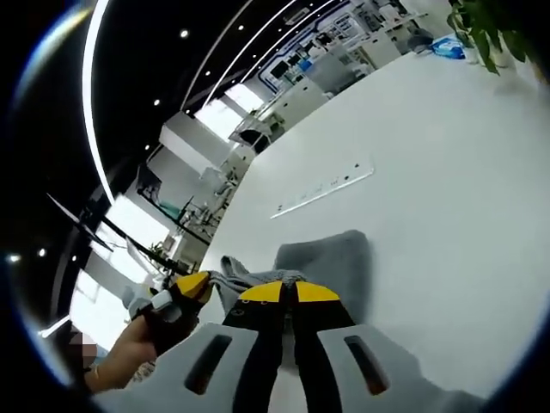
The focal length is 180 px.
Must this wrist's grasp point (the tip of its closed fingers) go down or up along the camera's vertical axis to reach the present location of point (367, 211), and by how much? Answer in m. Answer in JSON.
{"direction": "up", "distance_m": 0.042}

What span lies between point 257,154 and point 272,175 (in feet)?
6.130

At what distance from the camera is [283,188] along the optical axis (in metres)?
0.545

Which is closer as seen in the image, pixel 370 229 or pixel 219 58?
pixel 370 229

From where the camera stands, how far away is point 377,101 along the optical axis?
42.2 cm

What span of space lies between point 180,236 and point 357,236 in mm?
2478

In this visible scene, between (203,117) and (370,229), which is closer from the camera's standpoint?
(370,229)

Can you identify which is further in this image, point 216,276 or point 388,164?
point 388,164

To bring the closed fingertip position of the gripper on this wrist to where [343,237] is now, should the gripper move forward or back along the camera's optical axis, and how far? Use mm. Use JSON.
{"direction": "forward", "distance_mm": 106}

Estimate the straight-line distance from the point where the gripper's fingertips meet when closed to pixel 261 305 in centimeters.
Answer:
5.4

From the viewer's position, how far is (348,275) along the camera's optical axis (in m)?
0.202

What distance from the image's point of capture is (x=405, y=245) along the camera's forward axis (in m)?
0.184

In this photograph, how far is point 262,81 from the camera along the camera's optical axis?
5523 mm

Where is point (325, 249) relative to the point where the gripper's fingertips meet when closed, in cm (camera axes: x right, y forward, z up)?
(4.6, 12.0, -1.0)

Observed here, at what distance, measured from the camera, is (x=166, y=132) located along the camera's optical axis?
3627 millimetres

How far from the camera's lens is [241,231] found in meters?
0.594

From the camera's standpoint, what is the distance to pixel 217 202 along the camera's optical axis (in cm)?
324.2

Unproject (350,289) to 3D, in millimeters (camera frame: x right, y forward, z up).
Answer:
(79, 192, -105)

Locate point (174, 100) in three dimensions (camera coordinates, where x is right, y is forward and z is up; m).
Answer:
(-2.737, 3.407, 2.543)

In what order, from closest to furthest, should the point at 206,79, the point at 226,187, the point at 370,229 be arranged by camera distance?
the point at 370,229, the point at 226,187, the point at 206,79

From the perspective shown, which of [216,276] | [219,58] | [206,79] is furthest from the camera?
[206,79]

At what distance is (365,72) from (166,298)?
246.1 centimetres

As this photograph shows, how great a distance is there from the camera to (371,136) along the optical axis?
1.182 ft

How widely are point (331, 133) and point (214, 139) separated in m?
4.496

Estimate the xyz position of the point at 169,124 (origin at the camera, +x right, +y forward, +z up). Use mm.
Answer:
(-2860, 3572, 1940)

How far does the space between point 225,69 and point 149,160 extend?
3572 millimetres

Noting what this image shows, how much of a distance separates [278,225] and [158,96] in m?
4.277
